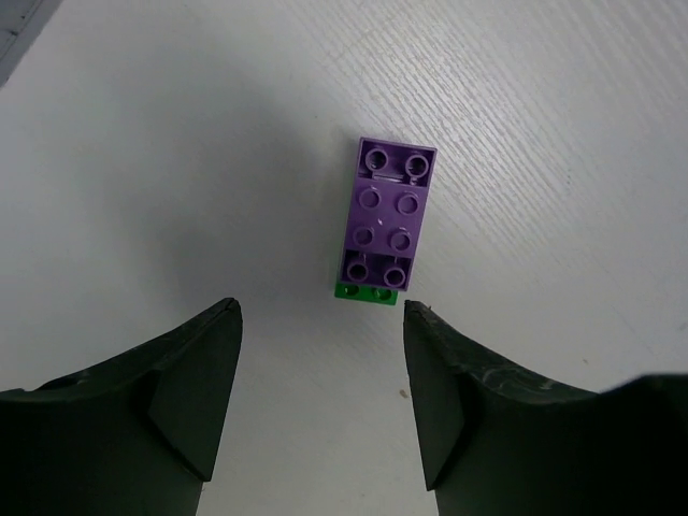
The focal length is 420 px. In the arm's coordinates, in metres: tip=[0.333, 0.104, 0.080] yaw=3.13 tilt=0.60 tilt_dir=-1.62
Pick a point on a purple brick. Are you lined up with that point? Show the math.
Purple brick: pixel (387, 220)
Where the gripper would land, going straight down: (323, 256)
Error right in the picture ≈ 0.029 m
Error up in the picture ≈ 0.024 m
Picture right, in the arm's axes = (cos(yaw), sin(yaw)) = (cos(3.13), sin(3.13)) = (-1.000, 0.012)
Picture up, in the arm's axes = (-sin(yaw), cos(yaw)) = (-0.012, -1.000)
Move = error right × picture right + error up × picture up = 0.029 × (-1.000, 0.012) + 0.024 × (-0.012, -1.000) = (-0.029, -0.024) m
Goal = tip + move = (0.333, 0.104) + (-0.029, -0.024) = (0.304, 0.080) m
Length of the move = √((-0.029)² + (-0.024)²) = 0.038 m
Lined up (within 0.02 m)? 0.038 ≥ 0.02, so no
